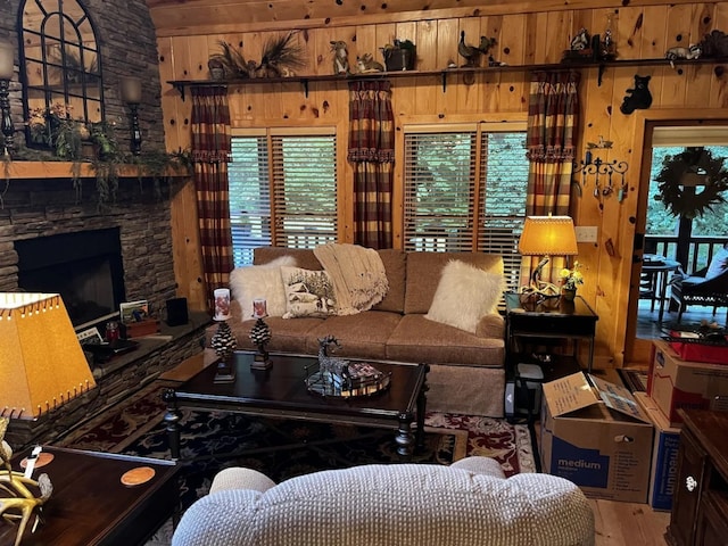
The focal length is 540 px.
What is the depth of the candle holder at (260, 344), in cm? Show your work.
Edges: (260, 317), (261, 370)
Physical span ≈ 28.7 cm
Apparent span = √((261 - 260)² + (370 - 317)²) = 53 px
Depth = focal length × physical span / apparent span = 540 × 28.7 / 53 = 292.4 cm
